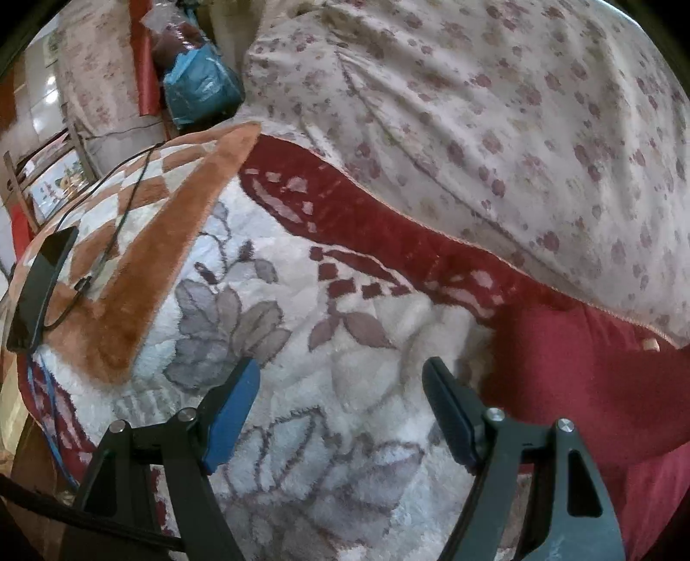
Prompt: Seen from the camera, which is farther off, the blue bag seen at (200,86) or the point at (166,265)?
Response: I think the blue bag seen at (200,86).

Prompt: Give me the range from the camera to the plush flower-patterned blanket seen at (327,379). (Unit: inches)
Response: I'd say 7.6 inches.

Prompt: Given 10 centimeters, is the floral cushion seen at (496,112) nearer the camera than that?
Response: no

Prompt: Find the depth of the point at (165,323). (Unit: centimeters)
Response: About 19.0 centimeters.

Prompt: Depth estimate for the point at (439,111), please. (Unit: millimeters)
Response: The point at (439,111) sits about 282 millimeters away.

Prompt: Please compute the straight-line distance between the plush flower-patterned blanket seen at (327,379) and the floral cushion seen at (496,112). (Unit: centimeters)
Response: My estimate is 37.7 centimeters.

